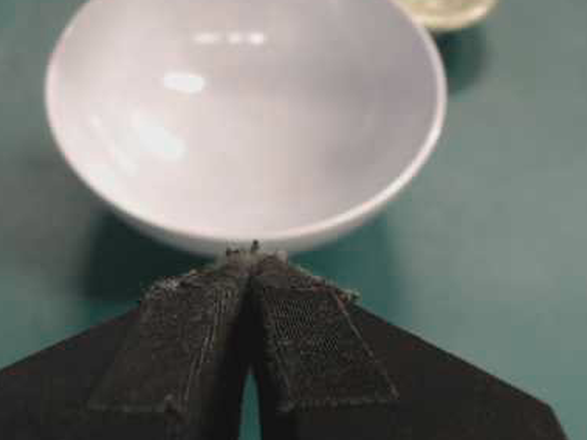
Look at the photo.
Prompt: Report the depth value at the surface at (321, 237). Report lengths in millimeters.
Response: roughly 255 millimeters

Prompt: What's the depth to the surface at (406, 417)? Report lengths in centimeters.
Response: roughly 9 centimeters

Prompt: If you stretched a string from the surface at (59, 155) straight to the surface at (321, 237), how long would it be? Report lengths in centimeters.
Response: roughly 11 centimeters

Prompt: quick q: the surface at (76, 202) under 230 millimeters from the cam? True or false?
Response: false

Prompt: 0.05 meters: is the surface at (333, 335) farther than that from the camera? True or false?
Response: true

